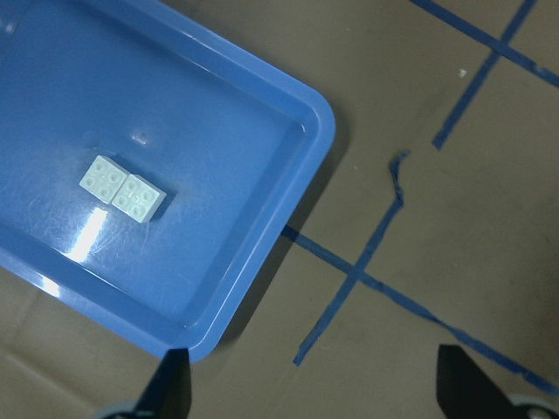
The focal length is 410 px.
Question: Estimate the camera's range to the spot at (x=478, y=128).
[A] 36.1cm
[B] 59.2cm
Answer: [A]

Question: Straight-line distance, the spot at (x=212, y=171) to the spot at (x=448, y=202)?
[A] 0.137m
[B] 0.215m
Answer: [B]

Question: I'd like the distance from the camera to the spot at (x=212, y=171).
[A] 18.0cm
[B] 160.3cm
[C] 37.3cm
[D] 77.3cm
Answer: [C]

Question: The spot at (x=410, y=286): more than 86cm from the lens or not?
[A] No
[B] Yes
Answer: [A]

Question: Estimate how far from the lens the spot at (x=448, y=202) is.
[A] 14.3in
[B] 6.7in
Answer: [A]

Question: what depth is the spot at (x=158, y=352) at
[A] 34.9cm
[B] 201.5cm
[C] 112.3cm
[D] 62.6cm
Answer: [A]

